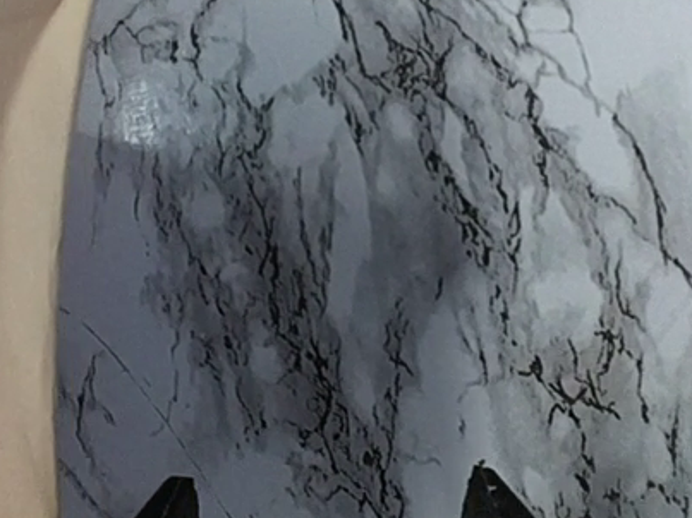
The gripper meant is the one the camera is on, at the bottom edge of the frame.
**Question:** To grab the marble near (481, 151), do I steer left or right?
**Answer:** right

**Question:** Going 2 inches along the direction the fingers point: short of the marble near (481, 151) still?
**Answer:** yes

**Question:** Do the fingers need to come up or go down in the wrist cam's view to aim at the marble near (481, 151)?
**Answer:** up

